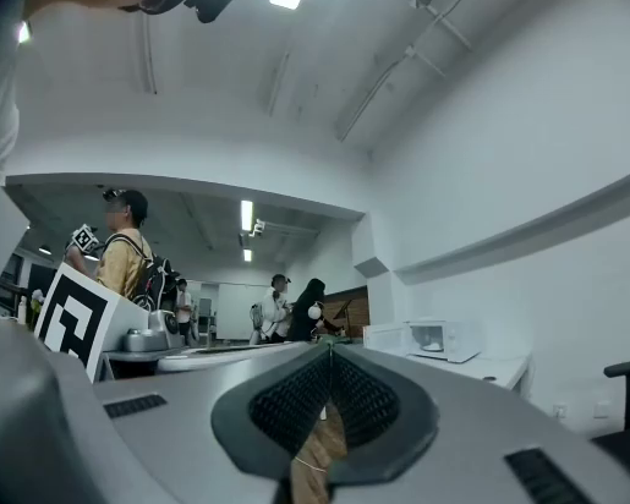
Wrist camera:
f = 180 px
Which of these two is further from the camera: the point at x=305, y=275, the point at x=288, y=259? point at x=288, y=259
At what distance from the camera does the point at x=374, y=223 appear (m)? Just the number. 1.83
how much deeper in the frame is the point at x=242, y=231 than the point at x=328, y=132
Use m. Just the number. 2.04
